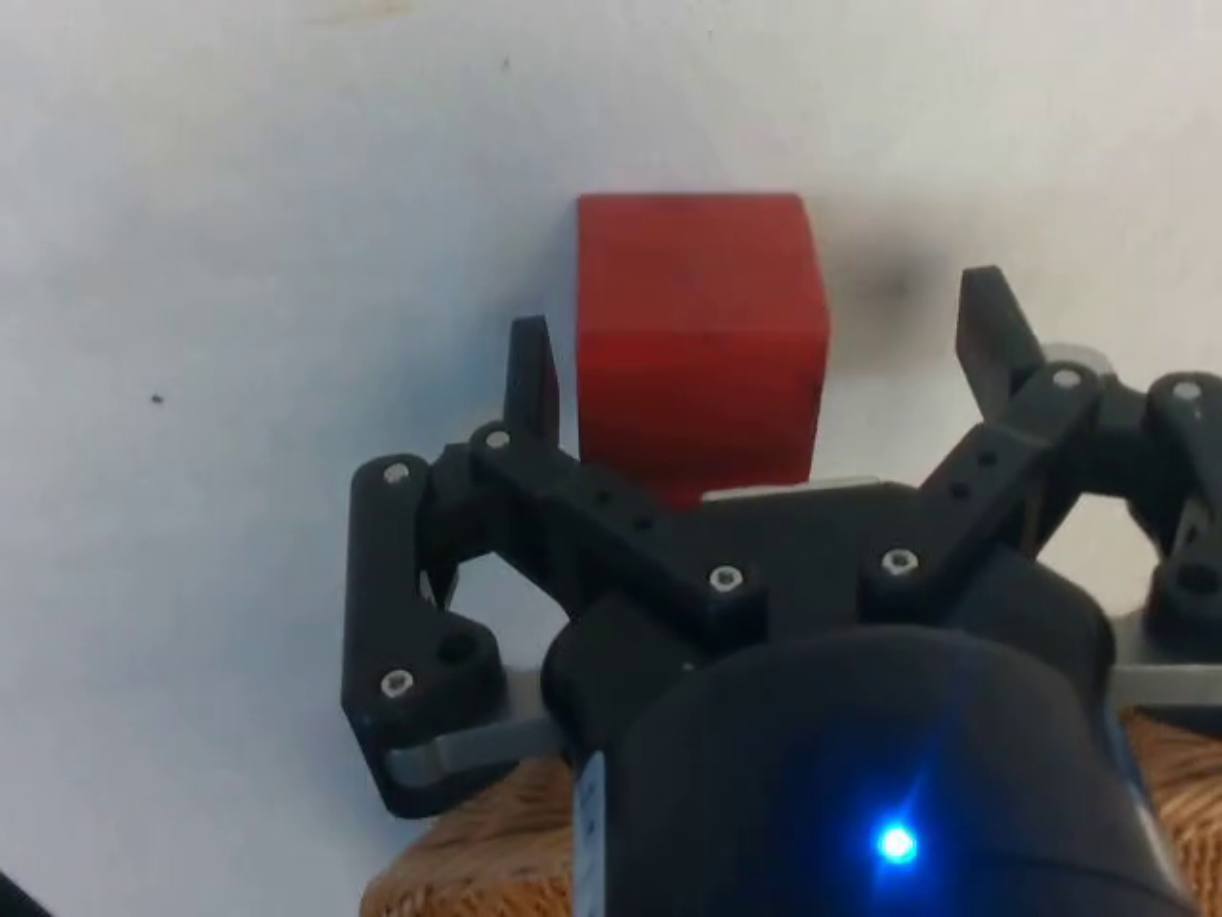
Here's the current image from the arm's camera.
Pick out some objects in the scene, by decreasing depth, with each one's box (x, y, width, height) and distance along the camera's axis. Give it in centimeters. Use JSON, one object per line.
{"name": "brown wicker basket", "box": [361, 716, 861, 201], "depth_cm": 31.7}
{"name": "red cube", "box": [577, 195, 254, 311], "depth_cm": 21.1}

